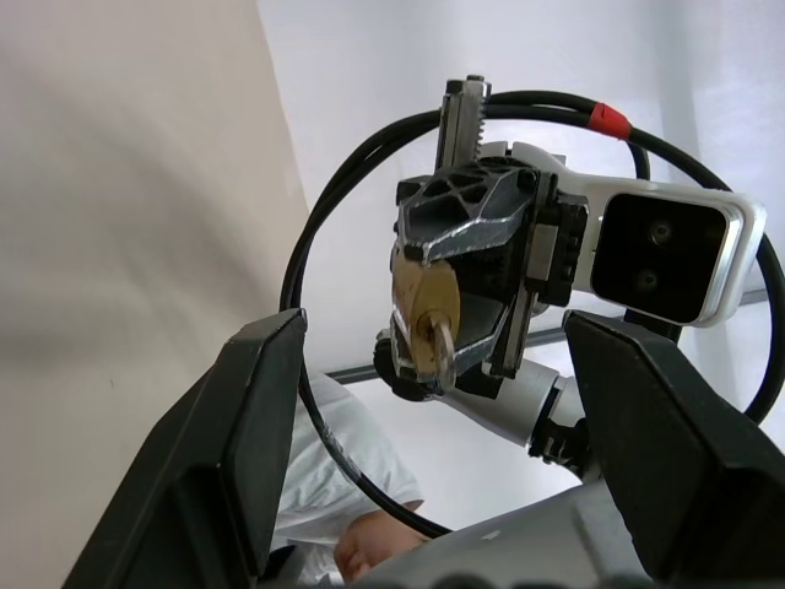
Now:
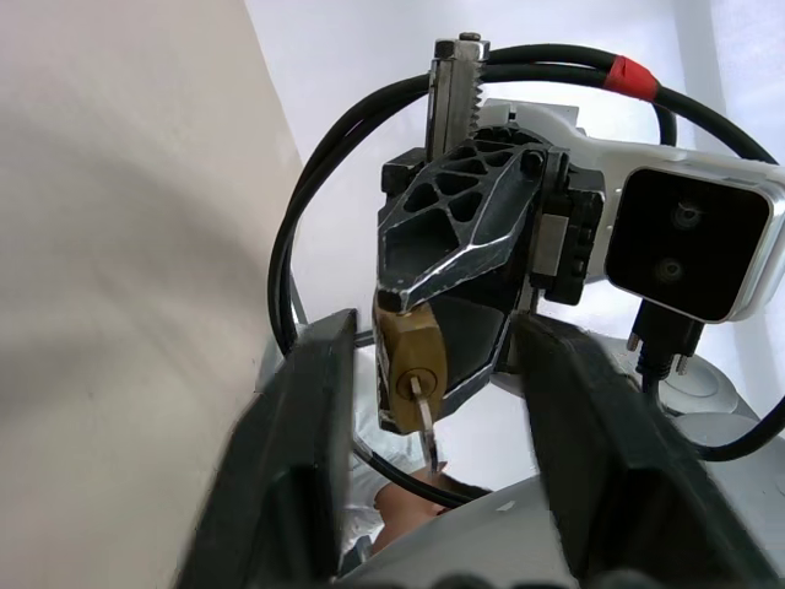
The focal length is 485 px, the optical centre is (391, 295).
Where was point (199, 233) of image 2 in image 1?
[212, 240]
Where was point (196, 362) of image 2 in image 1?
[199, 357]
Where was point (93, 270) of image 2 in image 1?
[121, 251]
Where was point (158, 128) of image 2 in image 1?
[188, 140]
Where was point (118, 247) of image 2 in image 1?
[143, 236]
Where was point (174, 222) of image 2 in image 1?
[193, 225]
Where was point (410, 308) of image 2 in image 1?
moved
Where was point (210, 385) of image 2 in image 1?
hidden
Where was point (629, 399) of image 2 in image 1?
on the gripper
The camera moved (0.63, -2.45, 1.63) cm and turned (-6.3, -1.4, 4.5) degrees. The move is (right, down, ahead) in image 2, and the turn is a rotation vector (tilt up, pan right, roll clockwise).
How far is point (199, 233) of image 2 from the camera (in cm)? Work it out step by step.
Match in image 1: (212, 240)
Lens distortion: small
Without the rotation = (212, 240) rotated by (6.3, 1.4, -4.5) degrees = (217, 200)
Shift in y = 200 − 233 = -33 px
Pixels from centre = 200 − 295 = -95 px
Depth = (focal length × move down − pixels from centre × move ahead) ÷ shift = (485 × (-2.45) − (-95) × 1.63) ÷ (-33) = (-1188.25 − (-154.85)) ÷ (-33) = -1033.4 ÷ (-33) = 31.3 cm
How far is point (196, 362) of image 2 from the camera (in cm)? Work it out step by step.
Match in image 1: (199, 357)
Lens distortion: small
Without the rotation = (199, 357) rotated by (6.3, 1.4, -4.5) degrees = (218, 317)
Shift in y = 317 − 362 = -45 px
Pixels from centre = 317 − 295 = 22 px
Depth = (focal length × move down − pixels from centre × move ahead) ÷ shift = (485 × (-2.45) − 22 × 1.63) ÷ (-45) = (-1188.25 − 35.86) ÷ (-45) = -1224.11 ÷ (-45) = 27.2 cm
